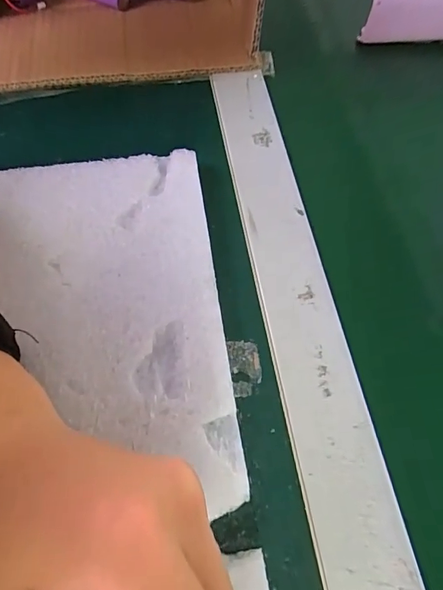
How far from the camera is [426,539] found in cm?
55.9

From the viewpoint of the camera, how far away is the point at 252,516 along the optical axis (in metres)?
0.197

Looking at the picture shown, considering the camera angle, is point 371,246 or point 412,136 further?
point 371,246

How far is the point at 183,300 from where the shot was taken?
0.752 ft

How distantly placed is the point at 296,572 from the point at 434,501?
1.512 ft

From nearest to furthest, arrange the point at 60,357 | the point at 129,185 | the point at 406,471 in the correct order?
the point at 60,357
the point at 129,185
the point at 406,471

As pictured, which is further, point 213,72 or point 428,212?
point 428,212

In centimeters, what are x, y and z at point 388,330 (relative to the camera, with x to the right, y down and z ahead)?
(20.7, 4.5, 57.1)

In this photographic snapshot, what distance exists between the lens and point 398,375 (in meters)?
0.586

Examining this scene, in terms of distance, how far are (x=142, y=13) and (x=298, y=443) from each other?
0.367m

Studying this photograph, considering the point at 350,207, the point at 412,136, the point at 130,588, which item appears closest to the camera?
the point at 130,588

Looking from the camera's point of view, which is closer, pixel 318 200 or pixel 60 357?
pixel 60 357

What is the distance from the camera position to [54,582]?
10.3 centimetres

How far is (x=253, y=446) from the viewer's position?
0.690 feet

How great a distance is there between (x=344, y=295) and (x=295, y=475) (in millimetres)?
387

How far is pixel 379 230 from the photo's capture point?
50.9 cm

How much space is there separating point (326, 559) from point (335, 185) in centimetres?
40.0

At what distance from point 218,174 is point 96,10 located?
21.4 cm

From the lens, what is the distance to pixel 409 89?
0.406 meters

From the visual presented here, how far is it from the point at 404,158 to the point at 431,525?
440mm

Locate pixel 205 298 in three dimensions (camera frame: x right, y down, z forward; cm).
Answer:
(-1.0, 0.2, 23.0)

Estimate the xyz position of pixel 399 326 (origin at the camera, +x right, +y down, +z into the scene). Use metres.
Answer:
(0.218, 0.039, 0.565)

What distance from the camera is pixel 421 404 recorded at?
58.5 centimetres
